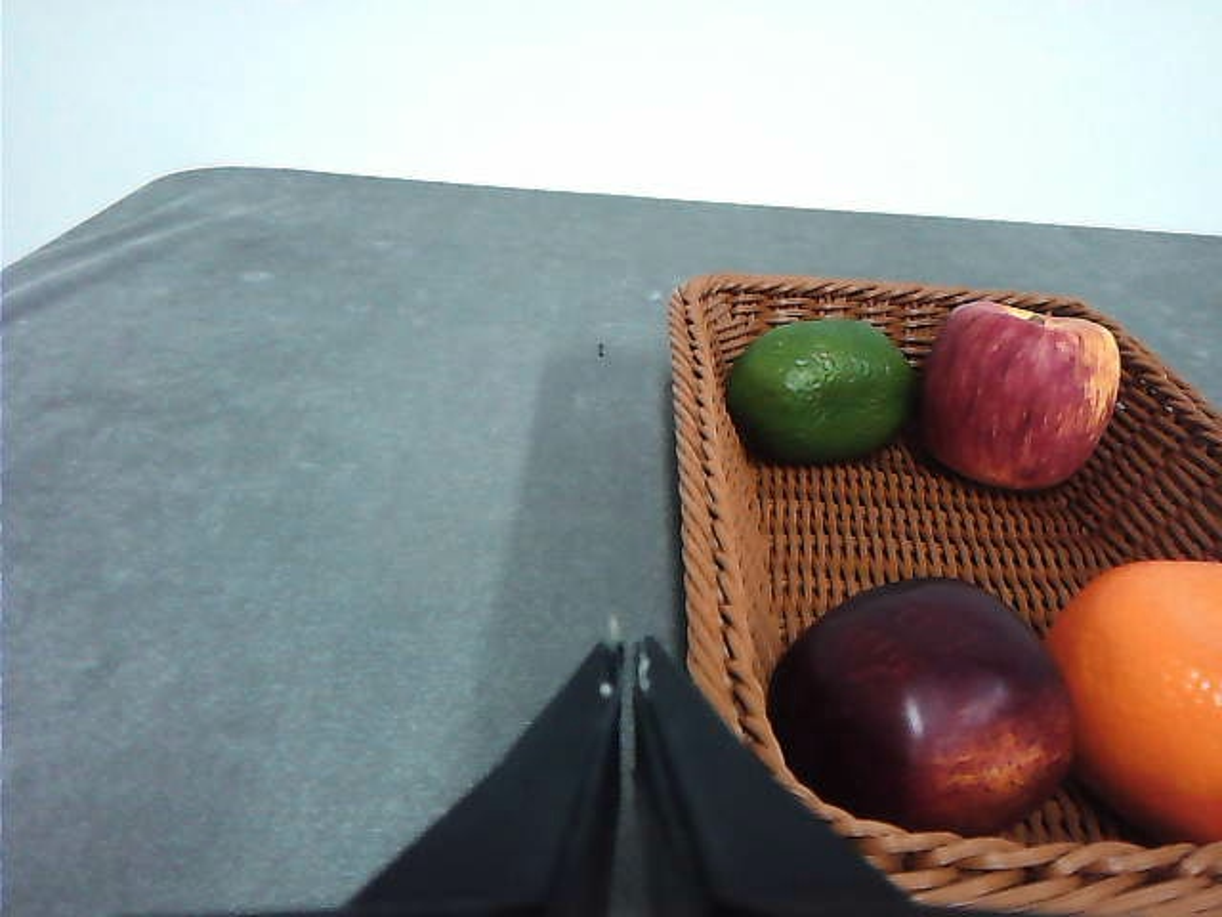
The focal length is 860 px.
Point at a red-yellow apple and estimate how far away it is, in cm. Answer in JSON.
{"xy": [1018, 392], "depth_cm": 32.0}
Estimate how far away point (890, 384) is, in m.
0.344
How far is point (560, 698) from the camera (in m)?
0.107
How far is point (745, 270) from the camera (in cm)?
58.7
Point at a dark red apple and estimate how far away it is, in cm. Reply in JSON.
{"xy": [927, 705], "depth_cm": 18.9}
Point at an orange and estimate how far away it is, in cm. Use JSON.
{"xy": [1144, 694], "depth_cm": 20.4}
